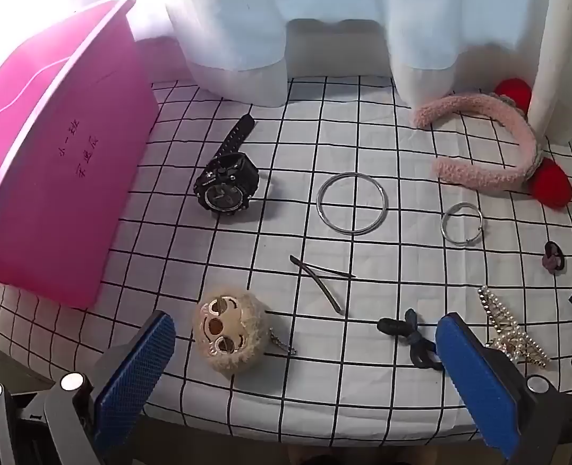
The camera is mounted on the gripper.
Q1. I want to know how far the checked tablecloth at <359, 394> is from the camera. [meters] Answer in JSON.
A1. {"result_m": 0.256}

Q2. which one closer to camera, the dark hairpin at <315, 278> or the pink plastic bin at <35, 186>? Answer in JSON.
A2. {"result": "pink plastic bin"}

Q3. Along the viewing direction, how far away is the fluffy face keychain at <227, 327> (meters)? Answer in JSON.
A3. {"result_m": 0.256}

Q4. How much farther into the scene does the surface at <423, 171> lie than the surface at <225, 387> (meters)? Answer in JSON.
A4. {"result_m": 0.069}

Q5. Compute the depth of the black watch at <227, 186> in camera coordinates. [meters] Answer in JSON.
A5. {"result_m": 0.314}

Q6. Work out which of the surface at <231, 9> and the surface at <127, 182> is closer to the camera. Answer in JSON.
A6. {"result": "surface at <231, 9>"}

Q7. Looking at this photo, what's the depth of the surface at <365, 177> (meters)? Answer in JSON.
A7. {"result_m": 0.345}

Q8. For the surface at <35, 138> and the surface at <131, 21>, which is farther from the camera? Answer in JSON.
A8. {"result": "surface at <131, 21>"}

